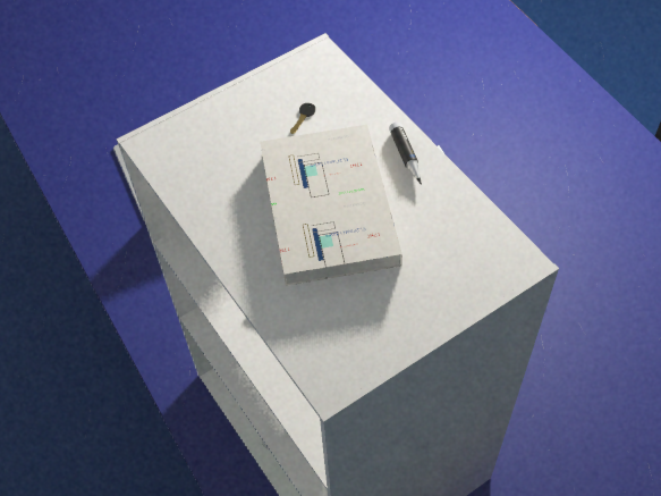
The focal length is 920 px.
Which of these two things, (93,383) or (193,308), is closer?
(193,308)

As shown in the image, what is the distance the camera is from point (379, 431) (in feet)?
3.442

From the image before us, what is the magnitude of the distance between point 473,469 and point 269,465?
360 millimetres

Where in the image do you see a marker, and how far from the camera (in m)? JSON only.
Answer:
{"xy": [405, 149], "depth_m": 1.098}

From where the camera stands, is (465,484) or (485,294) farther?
(465,484)

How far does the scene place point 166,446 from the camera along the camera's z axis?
2266 mm

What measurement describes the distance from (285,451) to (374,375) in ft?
1.525

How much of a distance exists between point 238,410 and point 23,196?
1.378 meters

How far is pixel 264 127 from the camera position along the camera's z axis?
1146 mm

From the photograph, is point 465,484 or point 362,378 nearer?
point 362,378

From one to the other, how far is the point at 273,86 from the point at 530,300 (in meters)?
0.426

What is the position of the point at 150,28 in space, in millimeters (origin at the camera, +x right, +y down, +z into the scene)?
(-434, -526, 2213)

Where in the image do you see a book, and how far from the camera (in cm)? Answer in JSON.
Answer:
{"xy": [329, 206], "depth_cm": 104.5}

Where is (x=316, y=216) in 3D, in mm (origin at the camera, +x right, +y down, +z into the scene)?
(-15, -36, 1038)

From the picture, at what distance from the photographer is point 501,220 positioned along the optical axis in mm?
1056

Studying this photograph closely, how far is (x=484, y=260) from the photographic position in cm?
102.6

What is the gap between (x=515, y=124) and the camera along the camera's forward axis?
2.008 meters

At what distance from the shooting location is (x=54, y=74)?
7.018 ft

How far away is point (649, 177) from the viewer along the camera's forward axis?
6.283 feet
